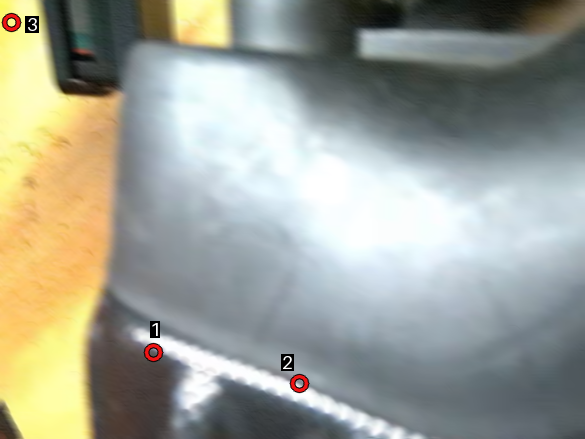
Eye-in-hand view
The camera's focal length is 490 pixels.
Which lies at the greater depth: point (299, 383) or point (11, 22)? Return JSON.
{"estimate": "point (11, 22)"}
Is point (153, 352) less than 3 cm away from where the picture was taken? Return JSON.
{"estimate": false}
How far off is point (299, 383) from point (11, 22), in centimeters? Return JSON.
{"estimate_cm": 43.3}
